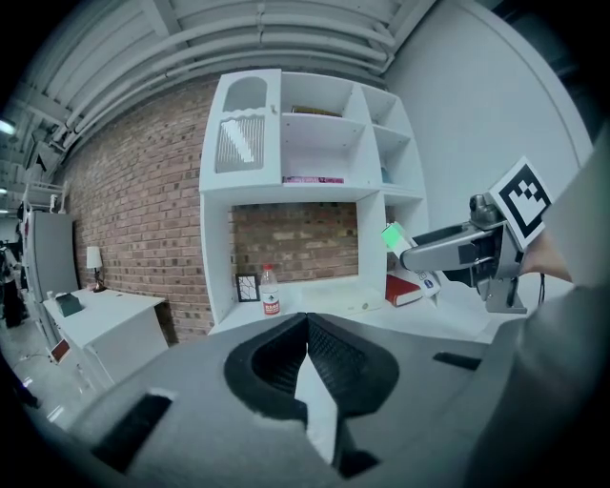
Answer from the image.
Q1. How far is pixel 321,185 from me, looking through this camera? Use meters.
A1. 0.506 m

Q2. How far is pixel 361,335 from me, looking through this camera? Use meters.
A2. 0.067 m

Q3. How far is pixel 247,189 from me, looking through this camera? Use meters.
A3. 0.478 m

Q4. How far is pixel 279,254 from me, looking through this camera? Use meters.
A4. 0.799 m

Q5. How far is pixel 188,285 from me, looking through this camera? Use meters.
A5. 0.732 m

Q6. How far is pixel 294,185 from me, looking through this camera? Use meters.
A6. 0.495 m

